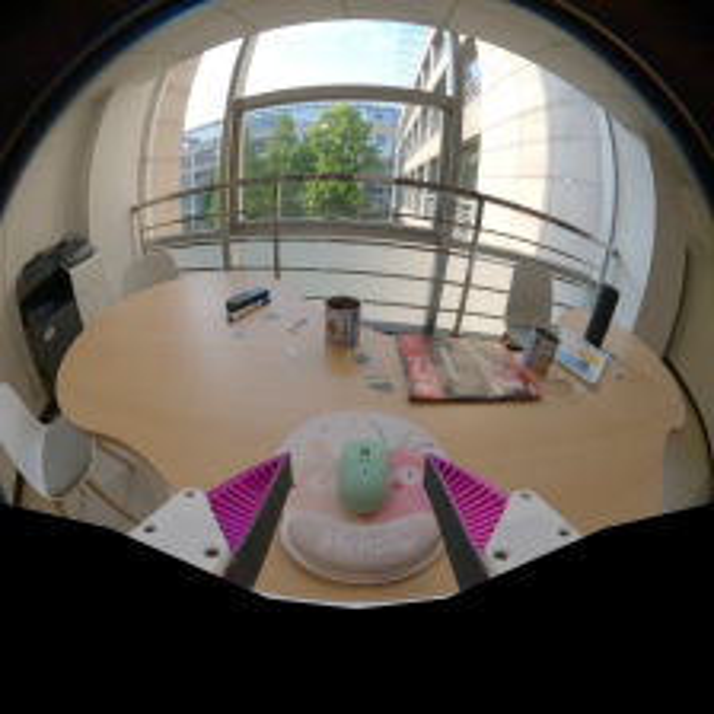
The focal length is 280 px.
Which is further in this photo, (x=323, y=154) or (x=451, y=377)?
(x=323, y=154)

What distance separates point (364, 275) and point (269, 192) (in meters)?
0.89

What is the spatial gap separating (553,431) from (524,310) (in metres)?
1.22

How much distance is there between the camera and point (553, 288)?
1.37 metres

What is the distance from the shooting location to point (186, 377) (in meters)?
0.45

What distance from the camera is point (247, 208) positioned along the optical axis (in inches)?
66.00

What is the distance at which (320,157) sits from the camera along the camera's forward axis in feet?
4.74

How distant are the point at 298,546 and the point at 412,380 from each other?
0.33 m

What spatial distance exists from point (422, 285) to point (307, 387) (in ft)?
5.26

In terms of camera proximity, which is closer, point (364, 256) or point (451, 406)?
point (451, 406)

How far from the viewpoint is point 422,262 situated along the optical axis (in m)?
1.78

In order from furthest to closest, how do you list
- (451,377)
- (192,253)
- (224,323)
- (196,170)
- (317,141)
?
(192,253) > (196,170) > (317,141) > (224,323) > (451,377)

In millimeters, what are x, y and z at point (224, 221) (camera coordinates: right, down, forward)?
(-961, -974, 1683)

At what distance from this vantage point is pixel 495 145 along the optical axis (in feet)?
4.73

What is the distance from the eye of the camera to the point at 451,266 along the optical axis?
1766 mm

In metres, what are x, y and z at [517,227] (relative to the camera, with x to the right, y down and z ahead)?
(1.123, -0.897, 1.560)

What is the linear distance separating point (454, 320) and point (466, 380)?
155.1cm

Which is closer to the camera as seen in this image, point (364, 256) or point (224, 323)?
point (224, 323)

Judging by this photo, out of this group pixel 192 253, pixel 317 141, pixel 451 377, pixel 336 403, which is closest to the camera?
pixel 336 403

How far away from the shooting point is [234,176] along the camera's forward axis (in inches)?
60.04

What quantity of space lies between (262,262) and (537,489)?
2.01 m

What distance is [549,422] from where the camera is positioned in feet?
1.32

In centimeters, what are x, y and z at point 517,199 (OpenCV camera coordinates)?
(122.6, -119.9, 160.8)
